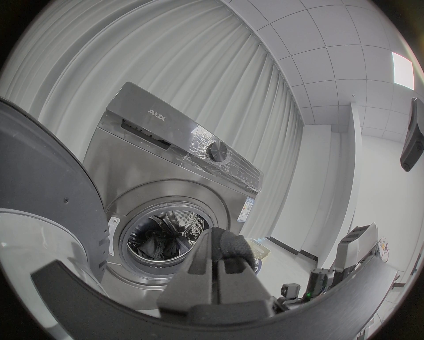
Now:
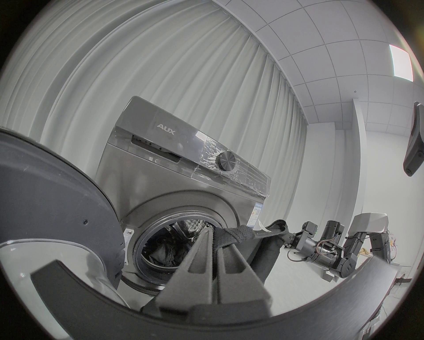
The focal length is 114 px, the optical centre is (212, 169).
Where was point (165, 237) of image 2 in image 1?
[155, 230]
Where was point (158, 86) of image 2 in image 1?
[155, 78]
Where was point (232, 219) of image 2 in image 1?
[223, 214]
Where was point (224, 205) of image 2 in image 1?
[214, 198]
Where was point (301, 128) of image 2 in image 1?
[297, 129]
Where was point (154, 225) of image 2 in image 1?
[140, 214]
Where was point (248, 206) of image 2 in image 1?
[239, 201]
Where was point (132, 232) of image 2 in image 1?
[118, 220]
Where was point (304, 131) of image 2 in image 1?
[300, 132]
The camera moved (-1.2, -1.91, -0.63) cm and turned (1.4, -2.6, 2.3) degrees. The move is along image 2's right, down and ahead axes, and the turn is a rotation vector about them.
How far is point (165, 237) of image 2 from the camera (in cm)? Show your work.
Same point in image 1: (155, 230)
Lens distortion: too large to triangulate
Depth ≈ 54.6 cm
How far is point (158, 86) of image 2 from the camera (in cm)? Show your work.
Same point in image 1: (155, 78)
Lens distortion: too large to triangulate
Depth ≈ 63.3 cm
